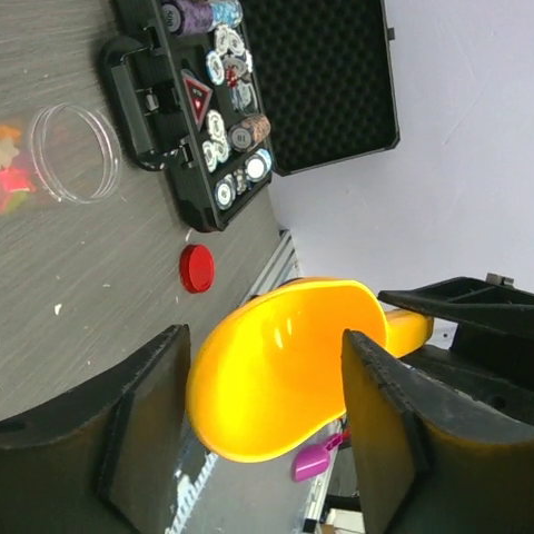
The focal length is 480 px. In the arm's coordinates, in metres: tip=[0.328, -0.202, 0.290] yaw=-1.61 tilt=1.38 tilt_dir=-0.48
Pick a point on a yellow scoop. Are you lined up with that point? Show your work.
Yellow scoop: pixel (263, 384)
Going straight down, the gripper lands at: (263, 327)
Offset right in the image ≈ -0.005 m
Offset up in the image ≈ -0.016 m
Image right, in the arm's axes = (cos(yaw), sin(yaw)) = (cos(-1.61), sin(-1.61)) = (-0.039, -0.999)
Image up, in the arm's axes = (-sin(yaw), cos(yaw)) = (0.999, -0.039)
Move = offset right × image right + offset up × image up = -0.005 × (-0.039, -0.999) + (-0.016) × (0.999, -0.039) = (-0.016, 0.006) m
Target = tip + move = (0.328, -0.202) + (-0.016, 0.006) = (0.312, -0.196) m
Distance to move = √((-0.016)² + 0.006²) = 0.017 m
Lined up (within 0.02 m)? 0.017 < 0.02, so yes
